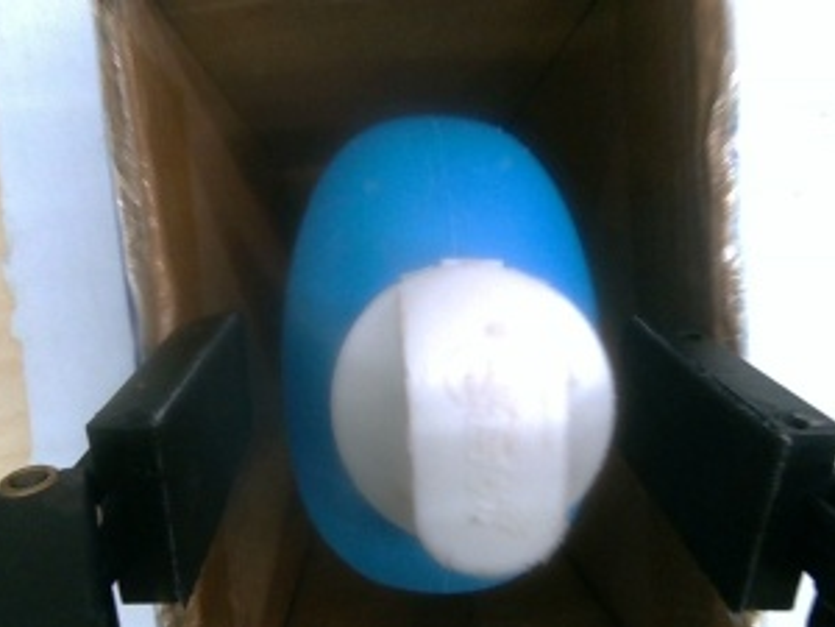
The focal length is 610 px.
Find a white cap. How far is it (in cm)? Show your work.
Pixel: (474, 388)
Edge pixels: (407, 532), (533, 280)
Span in the image = sqrt((533 - 407)^2 + (532 - 280)^2) = 282 px
Physical span ≈ 3.0 cm
Depth = focal length * physical span / span in the image = 610 * 3.0 / 282 = 6.5 cm
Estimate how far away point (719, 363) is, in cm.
7.7
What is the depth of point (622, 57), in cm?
11.9
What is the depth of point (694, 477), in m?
0.08
